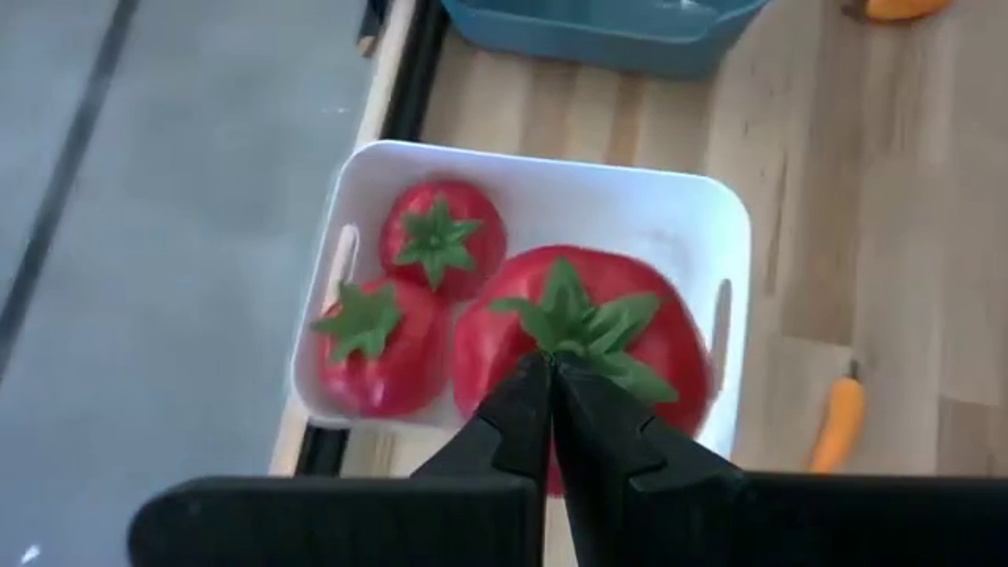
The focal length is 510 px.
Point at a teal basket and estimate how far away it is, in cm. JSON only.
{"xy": [667, 38], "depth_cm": 26.0}
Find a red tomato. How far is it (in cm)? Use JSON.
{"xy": [492, 339], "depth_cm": 11.7}
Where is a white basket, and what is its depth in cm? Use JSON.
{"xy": [663, 218], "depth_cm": 26.1}
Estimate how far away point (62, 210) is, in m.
1.388
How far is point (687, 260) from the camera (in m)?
0.266
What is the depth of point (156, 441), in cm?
122.8
